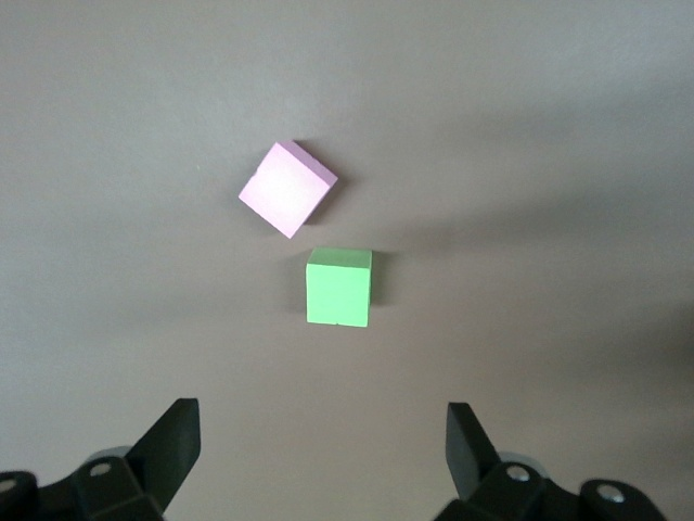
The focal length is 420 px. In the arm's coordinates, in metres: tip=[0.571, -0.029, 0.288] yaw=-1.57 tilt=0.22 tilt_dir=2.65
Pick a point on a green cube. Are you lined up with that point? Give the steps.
Green cube: at (338, 271)
Going straight down, the gripper lands at: (366, 257)
Offset right in the image ≈ -0.024 m
Offset up in the image ≈ -0.008 m
Image right, in the arm's axes = (cos(yaw), sin(yaw)) = (cos(-1.57), sin(-1.57)) = (0.001, -1.000)
Image up, in the arm's axes = (-sin(yaw), cos(yaw)) = (1.000, 0.001)
Move = offset right · image right + offset up · image up = -0.024 · (0.001, -1.000) + (-0.008) · (1.000, 0.001) = (-0.008, 0.024) m
New position = tip + move = (0.571, -0.029) + (-0.008, 0.024) = (0.563, -0.005) m
Length of the move = √((-0.008)² + 0.024²) = 0.025 m
Lined up (within 0.02 m)? 0.025 ≥ 0.02, so no
